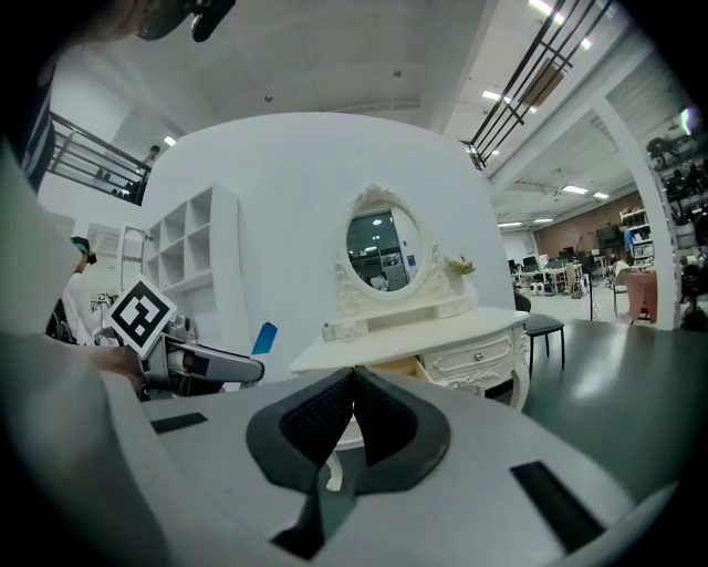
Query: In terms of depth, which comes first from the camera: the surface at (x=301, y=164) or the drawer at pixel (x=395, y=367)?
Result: drawer at pixel (x=395, y=367)
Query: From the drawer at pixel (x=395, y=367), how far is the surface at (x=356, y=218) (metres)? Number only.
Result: 0.839
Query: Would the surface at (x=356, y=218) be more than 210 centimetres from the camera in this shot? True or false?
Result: false
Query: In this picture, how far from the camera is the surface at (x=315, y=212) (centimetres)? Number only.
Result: 99.4
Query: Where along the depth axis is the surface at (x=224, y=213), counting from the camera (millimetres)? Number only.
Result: 916
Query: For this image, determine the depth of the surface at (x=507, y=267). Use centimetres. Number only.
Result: 90.9
